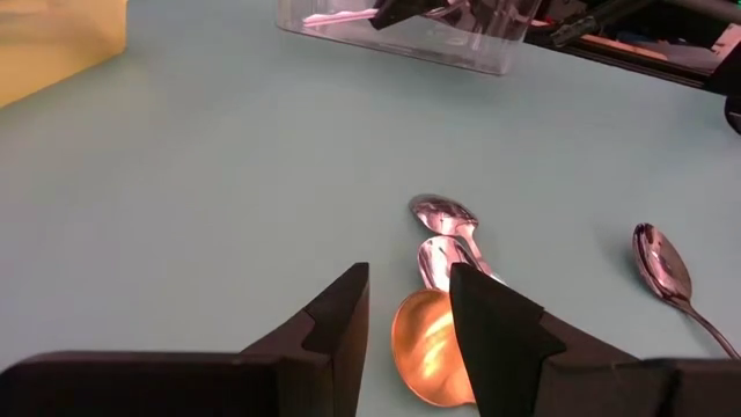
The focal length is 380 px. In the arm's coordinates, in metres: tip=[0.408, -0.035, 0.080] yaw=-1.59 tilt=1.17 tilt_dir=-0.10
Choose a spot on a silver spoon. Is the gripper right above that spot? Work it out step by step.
Silver spoon: at (662, 268)
Spot straight below the gripper: (362, 392)
Offset right in the picture: about 0.185 m
Offset up in the picture: about 0.079 m
Picture right, in the arm's axes = (cos(yaw), sin(yaw)) = (cos(-1.59), sin(-1.59)) = (-0.019, -1.000)
Picture up, in the arm's axes = (-sin(yaw), cos(yaw)) = (1.000, -0.019)
Move = offset right * picture right + offset up * picture up = 0.185 * (-0.019, -1.000) + 0.079 * (1.000, -0.019) = (0.075, -0.187) m
Goal = tip + move = (0.408, -0.035) + (0.075, -0.187) = (0.483, -0.222) m
Distance to move = sqrt(0.075^2 + (-0.187)^2) = 0.201 m
Lined up (within 0.02 m)? 0.201 >= 0.02, so no
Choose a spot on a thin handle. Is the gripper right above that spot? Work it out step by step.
Thin handle: at (688, 307)
Spot straight below the gripper: (362, 392)
Offset right in the picture: about 0.196 m
Offset up in the picture: about 0.057 m
Picture right, in the arm's axes = (cos(yaw), sin(yaw)) = (cos(-1.59), sin(-1.59)) = (-0.019, -1.000)
Picture up, in the arm's axes = (-sin(yaw), cos(yaw)) = (1.000, -0.019)
Move = offset right * picture right + offset up * picture up = 0.196 * (-0.019, -1.000) + 0.057 * (1.000, -0.019) = (0.053, -0.197) m
Goal = tip + move = (0.408, -0.035) + (0.053, -0.197) = (0.461, -0.232) m
Distance to move = sqrt(0.053^2 + (-0.197)^2) = 0.204 m
Lined up (within 0.02 m)? 0.204 >= 0.02, so no
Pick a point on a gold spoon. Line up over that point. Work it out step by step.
Gold spoon: at (428, 358)
Spot straight below the gripper: (362, 392)
Offset right in the picture: about 0.025 m
Offset up in the picture: about 0.006 m
Picture right, in the arm's axes = (cos(yaw), sin(yaw)) = (cos(-1.59), sin(-1.59)) = (-0.019, -1.000)
Picture up, in the arm's axes = (-sin(yaw), cos(yaw)) = (1.000, -0.019)
Move = offset right * picture right + offset up * picture up = 0.025 * (-0.019, -1.000) + 0.006 * (1.000, -0.019) = (0.006, -0.025) m
Goal = tip + move = (0.408, -0.035) + (0.006, -0.025) = (0.414, -0.060) m
Distance to move = sqrt(0.006^2 + (-0.025)^2) = 0.026 m
Lined up to begin with (within 0.02 m)? 0.026 >= 0.02, so no
